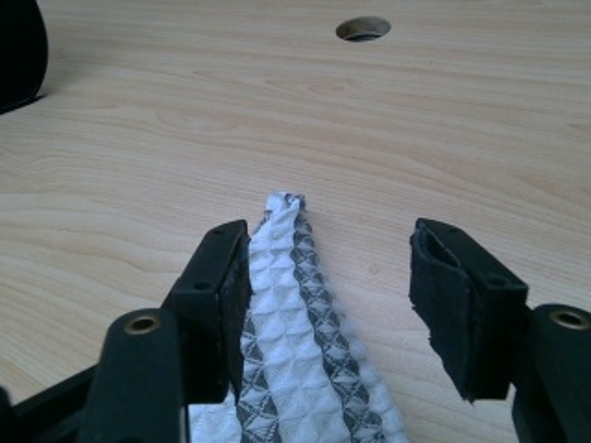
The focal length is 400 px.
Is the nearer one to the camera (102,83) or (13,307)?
(13,307)

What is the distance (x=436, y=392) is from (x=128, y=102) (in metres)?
0.318

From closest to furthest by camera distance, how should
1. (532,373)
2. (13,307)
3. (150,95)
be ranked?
(532,373) < (13,307) < (150,95)

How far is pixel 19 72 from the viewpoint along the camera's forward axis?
13.79 inches

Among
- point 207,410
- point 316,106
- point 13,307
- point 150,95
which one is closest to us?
point 207,410

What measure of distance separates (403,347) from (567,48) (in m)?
0.271

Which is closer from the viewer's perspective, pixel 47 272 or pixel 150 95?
pixel 47 272

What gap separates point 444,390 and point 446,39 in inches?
11.28

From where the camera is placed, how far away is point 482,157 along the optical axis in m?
0.236

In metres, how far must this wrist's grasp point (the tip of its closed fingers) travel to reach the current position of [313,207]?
0.119

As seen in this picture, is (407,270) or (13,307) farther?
(13,307)

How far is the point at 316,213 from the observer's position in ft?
0.745

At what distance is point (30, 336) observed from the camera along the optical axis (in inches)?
7.97

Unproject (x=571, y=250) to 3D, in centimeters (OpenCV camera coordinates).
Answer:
(13.1, 1.4, 18.8)

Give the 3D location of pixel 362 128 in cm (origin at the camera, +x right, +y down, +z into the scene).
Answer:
(4.6, -6.3, 27.1)

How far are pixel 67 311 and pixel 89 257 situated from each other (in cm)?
3.5

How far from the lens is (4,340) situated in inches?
8.02

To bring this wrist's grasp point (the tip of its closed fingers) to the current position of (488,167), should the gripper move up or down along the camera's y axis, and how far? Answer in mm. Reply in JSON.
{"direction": "up", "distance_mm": 38}

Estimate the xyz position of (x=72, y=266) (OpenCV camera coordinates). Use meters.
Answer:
(-0.127, 0.026, 0.229)

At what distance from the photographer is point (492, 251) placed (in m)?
0.194

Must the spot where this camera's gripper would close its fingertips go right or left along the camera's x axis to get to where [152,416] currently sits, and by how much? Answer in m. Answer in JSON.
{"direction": "left", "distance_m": 0.027}

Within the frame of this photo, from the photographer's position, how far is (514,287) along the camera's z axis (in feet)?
0.220

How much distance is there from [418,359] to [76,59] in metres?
0.435

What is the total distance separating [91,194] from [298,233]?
0.533 feet

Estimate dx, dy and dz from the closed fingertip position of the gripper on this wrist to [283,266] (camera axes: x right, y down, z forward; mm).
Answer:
(-15, 13, 61)

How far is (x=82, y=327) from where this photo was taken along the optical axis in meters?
0.201

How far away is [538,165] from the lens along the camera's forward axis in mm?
225
